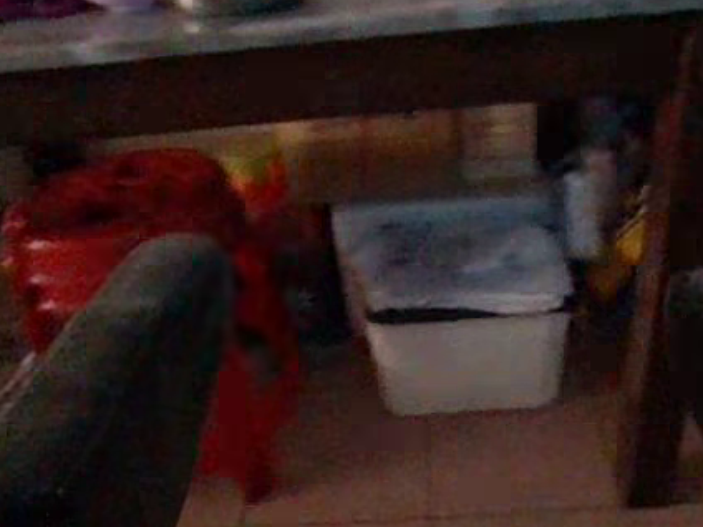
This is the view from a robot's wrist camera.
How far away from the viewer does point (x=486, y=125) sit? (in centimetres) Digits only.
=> 107.5
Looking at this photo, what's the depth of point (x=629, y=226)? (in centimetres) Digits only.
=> 98.2
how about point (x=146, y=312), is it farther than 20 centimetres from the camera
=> Nope
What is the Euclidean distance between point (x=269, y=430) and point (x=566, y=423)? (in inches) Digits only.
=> 18.0
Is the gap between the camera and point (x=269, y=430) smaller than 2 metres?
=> Yep
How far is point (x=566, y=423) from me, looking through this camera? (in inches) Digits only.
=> 41.1
